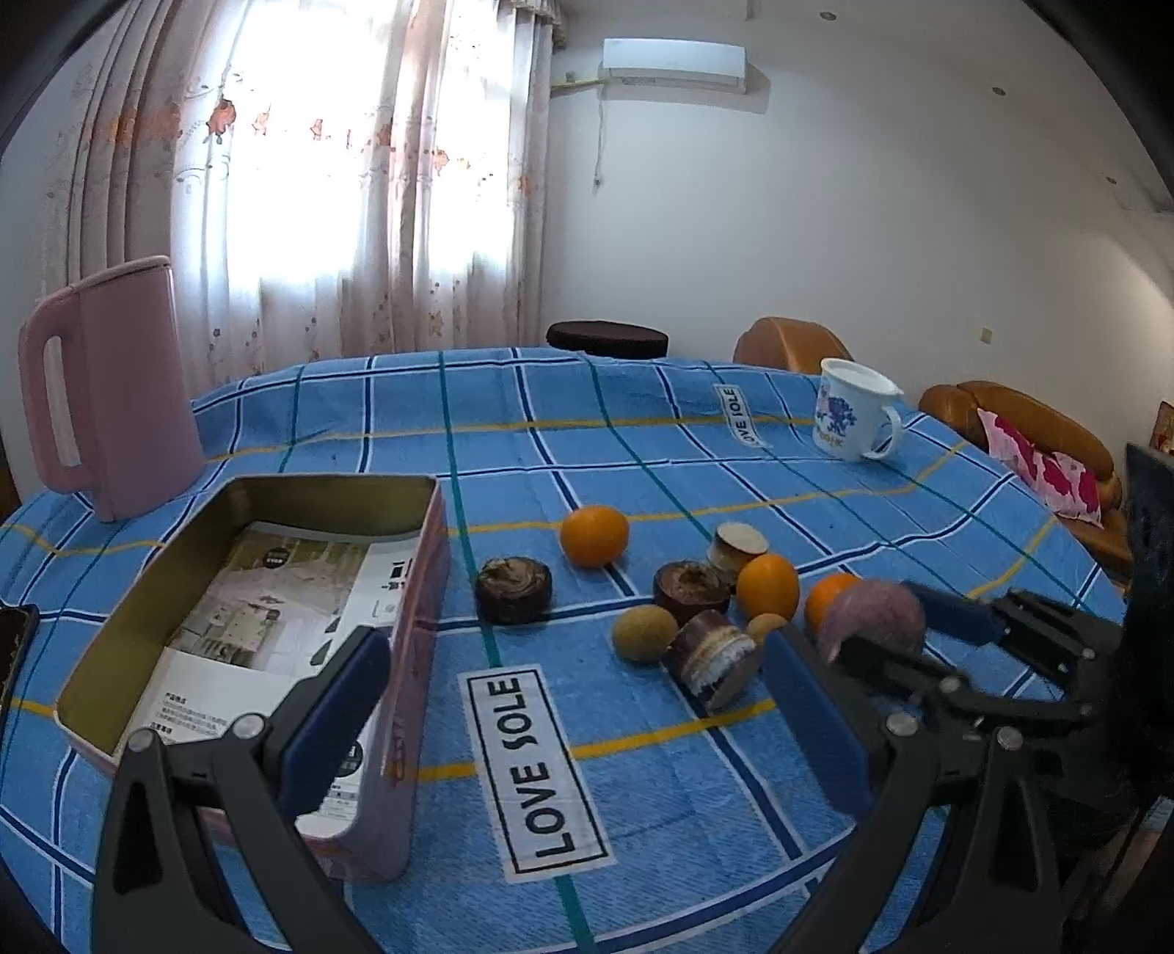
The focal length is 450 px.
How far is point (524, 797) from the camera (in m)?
0.134
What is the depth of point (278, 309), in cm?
93.4
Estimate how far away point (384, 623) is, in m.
0.199
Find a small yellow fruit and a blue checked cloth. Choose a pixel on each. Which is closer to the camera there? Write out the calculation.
Small yellow fruit: at (642, 634), depth ~ 18.9 cm
Blue checked cloth: at (719, 823), depth ~ 12.5 cm
Comparison: 12.5 < 18.9
Closer to the camera: blue checked cloth
